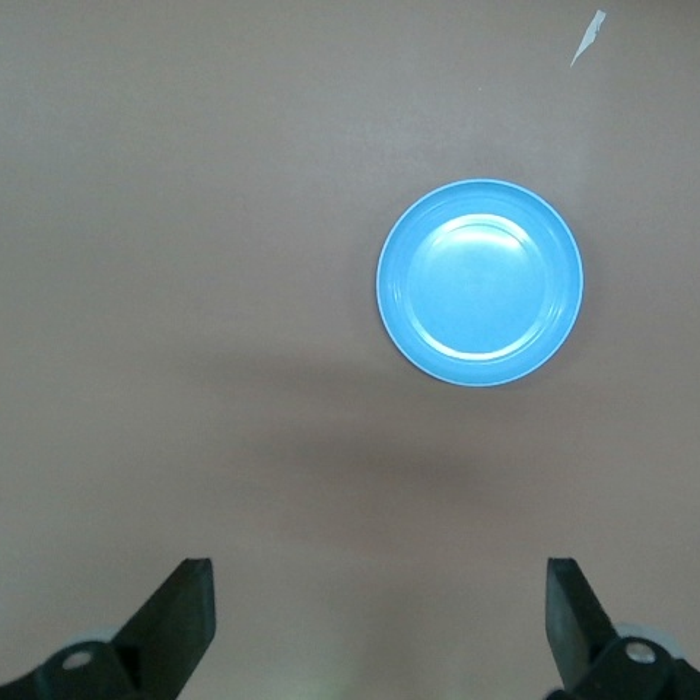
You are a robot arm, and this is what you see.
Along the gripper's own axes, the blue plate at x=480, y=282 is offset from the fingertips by 7.2 centimetres right, 10.0 centimetres up and 40.3 centimetres forward.
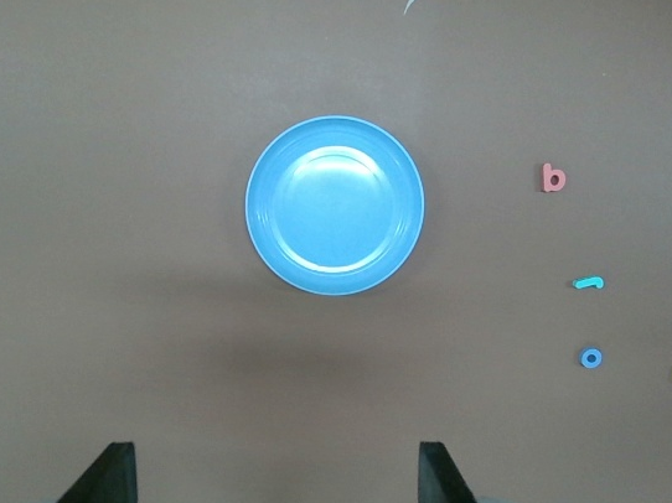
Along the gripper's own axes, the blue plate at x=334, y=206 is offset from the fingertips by 3.8 centimetres right, 10.1 centimetres up and 39.3 centimetres forward.
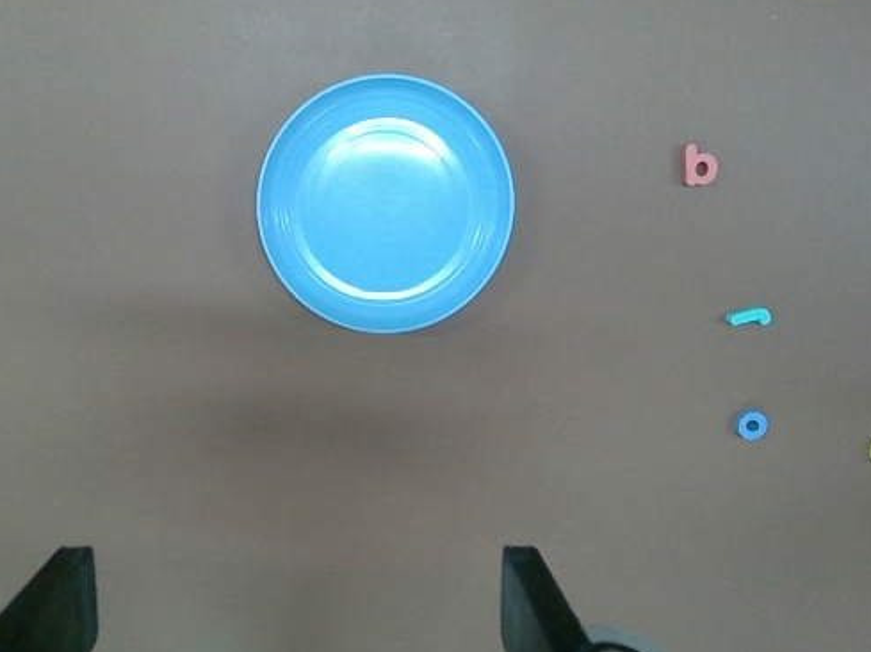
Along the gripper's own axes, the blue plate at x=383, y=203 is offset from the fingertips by 4.1 centimetres right, 10.4 centimetres up and 39.3 centimetres forward.
